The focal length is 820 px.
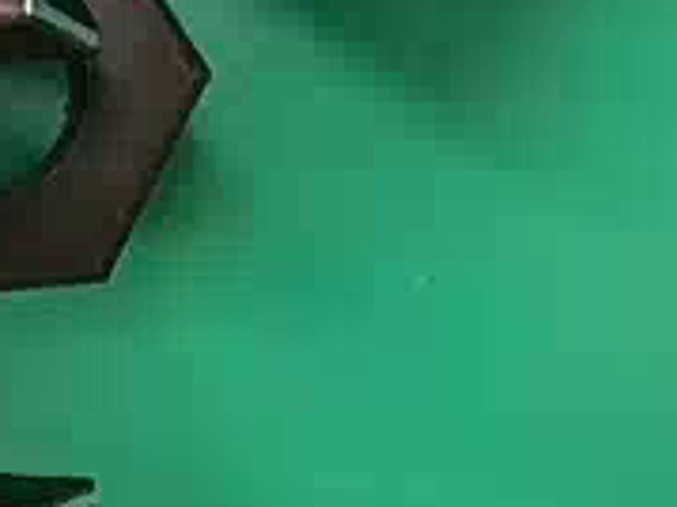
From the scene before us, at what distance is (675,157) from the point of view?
29.3cm

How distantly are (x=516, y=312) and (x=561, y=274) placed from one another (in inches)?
0.87

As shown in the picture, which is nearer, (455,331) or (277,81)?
(277,81)

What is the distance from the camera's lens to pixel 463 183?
265 mm

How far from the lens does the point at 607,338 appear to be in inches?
11.54

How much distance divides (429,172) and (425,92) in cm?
2.5

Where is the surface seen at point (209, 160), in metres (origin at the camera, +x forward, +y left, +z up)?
(0.238, 0.035, 0.026)

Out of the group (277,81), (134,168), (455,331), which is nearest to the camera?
(134,168)

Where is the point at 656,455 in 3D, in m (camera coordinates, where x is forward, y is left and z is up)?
(0.308, -0.126, -0.080)

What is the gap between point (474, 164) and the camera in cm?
26.6

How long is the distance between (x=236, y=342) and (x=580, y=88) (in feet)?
0.470

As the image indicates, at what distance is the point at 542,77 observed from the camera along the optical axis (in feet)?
0.885

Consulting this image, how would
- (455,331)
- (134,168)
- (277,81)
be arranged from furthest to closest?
1. (455,331)
2. (277,81)
3. (134,168)

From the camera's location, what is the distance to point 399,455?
0.884 feet

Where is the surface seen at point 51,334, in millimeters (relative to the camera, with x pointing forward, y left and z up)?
(229, 75, -22)

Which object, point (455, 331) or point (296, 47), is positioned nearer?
point (296, 47)

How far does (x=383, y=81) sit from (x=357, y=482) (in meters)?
0.128

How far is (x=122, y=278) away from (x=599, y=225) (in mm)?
161

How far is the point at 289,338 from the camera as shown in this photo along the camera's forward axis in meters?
0.252

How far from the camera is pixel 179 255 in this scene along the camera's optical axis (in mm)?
238

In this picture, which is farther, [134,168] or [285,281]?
[285,281]

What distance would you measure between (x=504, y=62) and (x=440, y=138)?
1.34 inches

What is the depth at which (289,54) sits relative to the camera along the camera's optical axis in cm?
24.1
